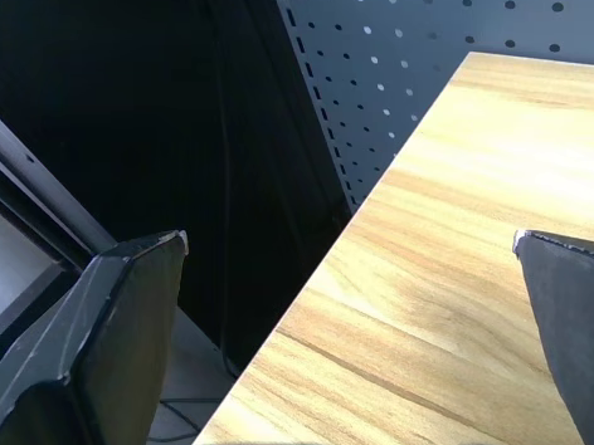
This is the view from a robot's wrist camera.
### Guess how far the surface at (x=366, y=218) is from the lens. Report lengths in centimeters. A rough figure will do. Number only.
27

### I'd like the distance from the camera to the surface at (x=589, y=394). Report lengths in centimeters. A rough figure will do. Number only.
8

### which is nearer, the surface at (x=462, y=327) or the surface at (x=326, y=48)
surface at (x=462, y=327)

### Between the surface at (x=347, y=132) and the surface at (x=514, y=10), which is further from where the shot was taken?
surface at (x=347, y=132)

### Please report the distance between the lens and the surface at (x=575, y=111). Report lengths in centimeters. A rough figure will do. Number only.
27

### Work out how far the surface at (x=575, y=111) is from the surface at (x=347, y=132). Report lengths in centimeters. A rough figure will do. Number only.
34

